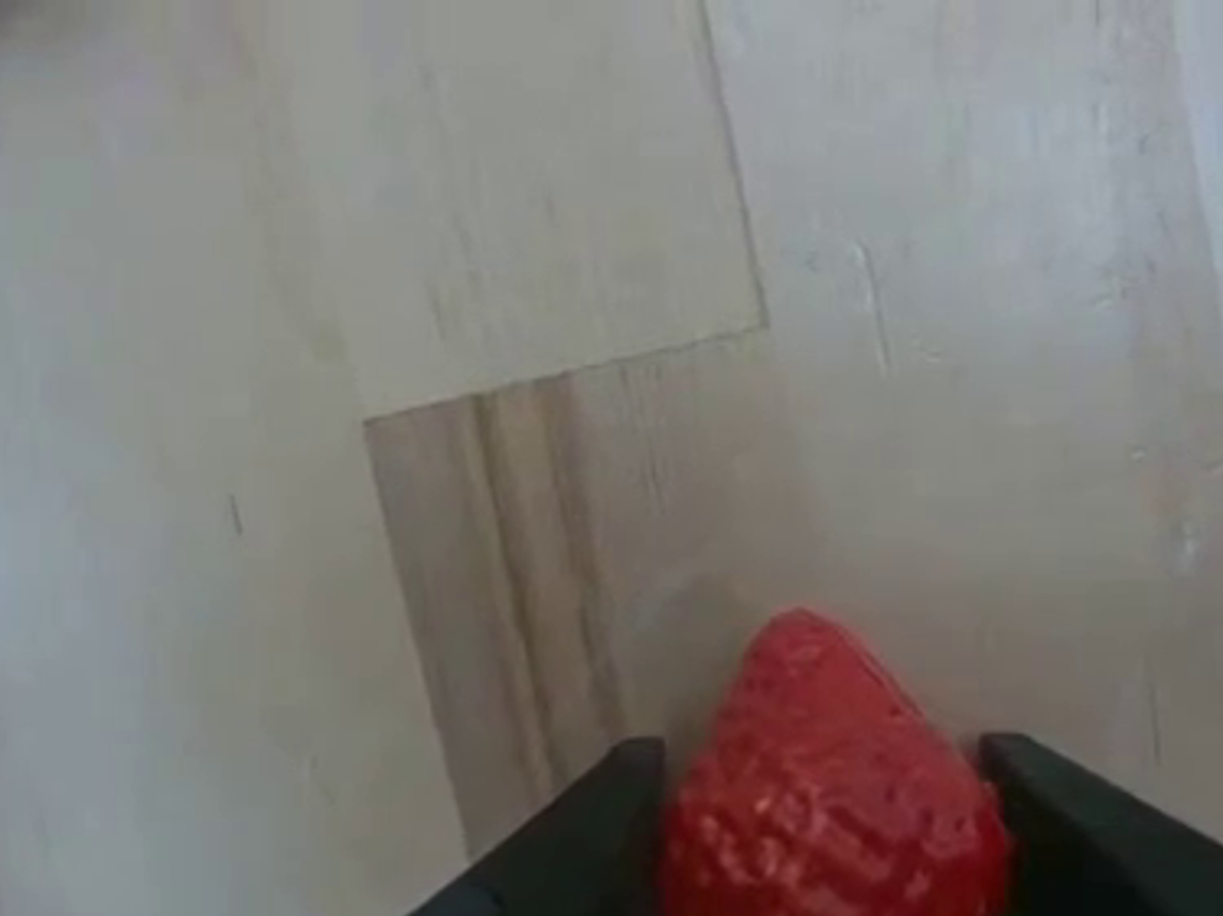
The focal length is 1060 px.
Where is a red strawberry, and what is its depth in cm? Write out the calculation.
Location: (836, 832)
Endpoints: (668, 816), (970, 767)
Span in pixels = sqrt((970 - 668)^2 + (816 - 767)^2) = 306 px
True span ≈ 2.7 cm
Depth = focal length * true span / span in pixels = 1060 * 2.7 / 306 = 9.4 cm
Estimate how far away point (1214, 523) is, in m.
0.114
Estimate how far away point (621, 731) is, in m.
0.119
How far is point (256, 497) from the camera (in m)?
0.114
